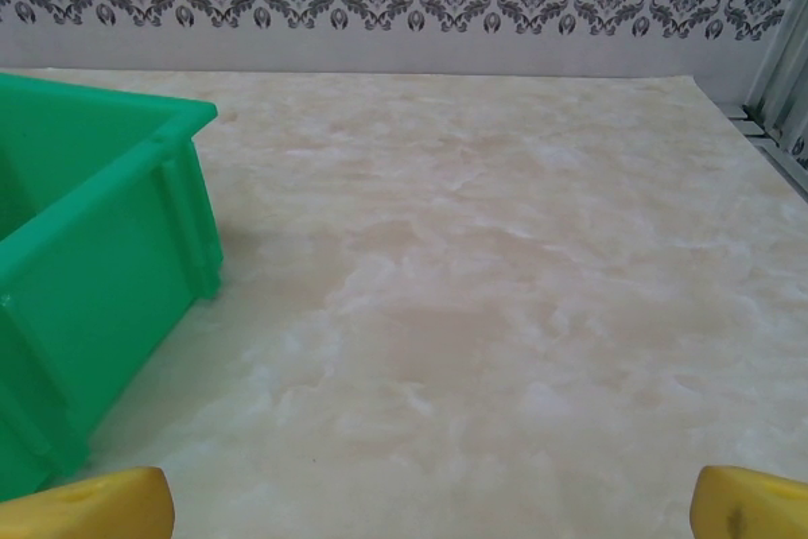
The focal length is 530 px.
(1) to reach the green container near [109, 237] the gripper should move how much each direction in its frame
A) right by 11 cm, up by 1 cm, forward by 10 cm B) left by 11 cm, up by 1 cm, forward by 10 cm
Solution: B) left by 11 cm, up by 1 cm, forward by 10 cm
